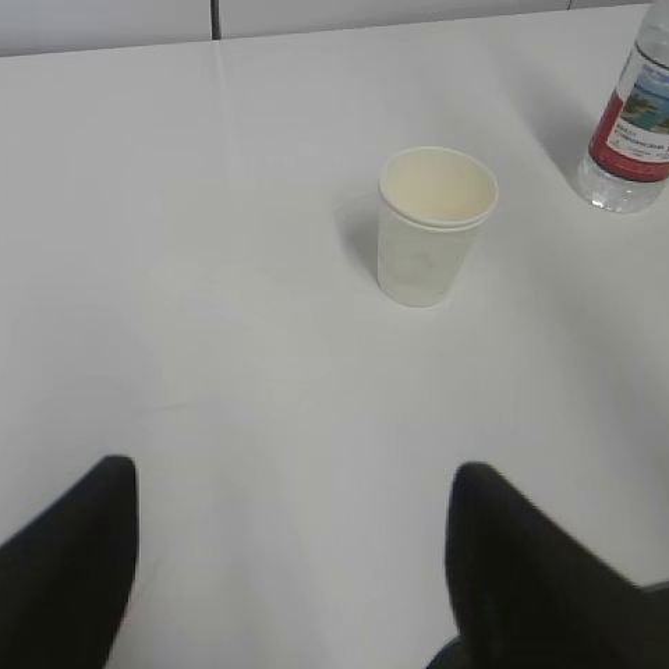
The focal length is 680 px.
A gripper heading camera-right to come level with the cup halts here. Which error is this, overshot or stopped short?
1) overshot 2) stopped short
2)
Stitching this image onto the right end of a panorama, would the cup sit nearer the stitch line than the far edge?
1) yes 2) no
2)
